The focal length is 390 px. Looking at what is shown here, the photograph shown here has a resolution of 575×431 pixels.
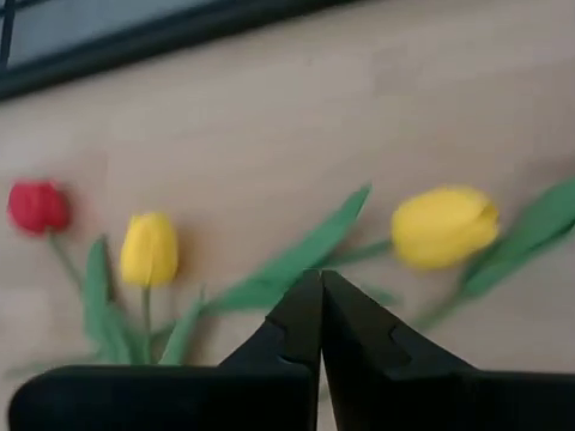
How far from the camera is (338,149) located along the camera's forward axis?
22.3cm

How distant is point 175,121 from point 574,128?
232 millimetres

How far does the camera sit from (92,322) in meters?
0.249

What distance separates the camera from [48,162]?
30.5 centimetres

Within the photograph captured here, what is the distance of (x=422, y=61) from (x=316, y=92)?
2.42 inches

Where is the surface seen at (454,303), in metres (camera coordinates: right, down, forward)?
(0.082, 0.043, 0.189)

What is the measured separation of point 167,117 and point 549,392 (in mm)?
273

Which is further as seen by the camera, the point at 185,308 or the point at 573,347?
the point at 185,308

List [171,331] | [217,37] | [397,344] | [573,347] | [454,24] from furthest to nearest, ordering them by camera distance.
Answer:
[217,37], [171,331], [454,24], [573,347], [397,344]

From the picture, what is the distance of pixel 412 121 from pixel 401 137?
0.010m

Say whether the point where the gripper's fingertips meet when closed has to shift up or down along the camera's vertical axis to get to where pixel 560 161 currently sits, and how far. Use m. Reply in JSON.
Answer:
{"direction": "up", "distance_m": 0.045}

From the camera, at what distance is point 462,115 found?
20.3 centimetres

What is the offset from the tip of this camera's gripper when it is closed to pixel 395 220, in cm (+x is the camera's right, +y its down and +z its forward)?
(4.1, -1.7, 7.3)

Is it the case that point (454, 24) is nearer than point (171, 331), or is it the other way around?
point (454, 24)

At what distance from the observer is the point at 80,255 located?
27.7 cm

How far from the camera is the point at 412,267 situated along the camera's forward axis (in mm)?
198

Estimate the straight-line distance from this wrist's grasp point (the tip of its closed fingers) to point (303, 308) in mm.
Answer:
32

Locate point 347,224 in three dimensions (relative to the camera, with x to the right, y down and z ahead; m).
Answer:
(0.031, 0.005, 0.197)

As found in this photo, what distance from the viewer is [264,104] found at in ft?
0.805

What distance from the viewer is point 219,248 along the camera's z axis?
239 mm

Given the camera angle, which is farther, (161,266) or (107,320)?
(107,320)

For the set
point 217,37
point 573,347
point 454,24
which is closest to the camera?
point 573,347

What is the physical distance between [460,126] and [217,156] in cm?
14.5

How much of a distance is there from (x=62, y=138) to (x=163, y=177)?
0.354ft

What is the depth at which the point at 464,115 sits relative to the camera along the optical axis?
203mm

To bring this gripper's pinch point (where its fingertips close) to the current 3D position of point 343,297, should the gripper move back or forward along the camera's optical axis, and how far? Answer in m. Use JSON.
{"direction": "back", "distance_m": 0.025}

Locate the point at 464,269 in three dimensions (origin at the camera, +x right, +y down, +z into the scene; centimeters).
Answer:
(8.7, 2.7, 19.0)
